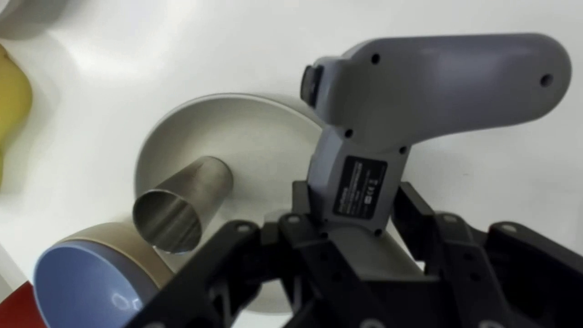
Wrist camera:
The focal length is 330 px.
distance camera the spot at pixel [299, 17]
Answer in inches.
I'd say 10.5 inches.
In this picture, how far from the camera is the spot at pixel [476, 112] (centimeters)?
13.7 centimeters, roughly.
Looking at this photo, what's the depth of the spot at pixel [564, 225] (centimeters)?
Depth: 28.2 centimeters.
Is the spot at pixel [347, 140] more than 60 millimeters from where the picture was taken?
yes
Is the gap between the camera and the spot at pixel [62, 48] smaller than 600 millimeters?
yes
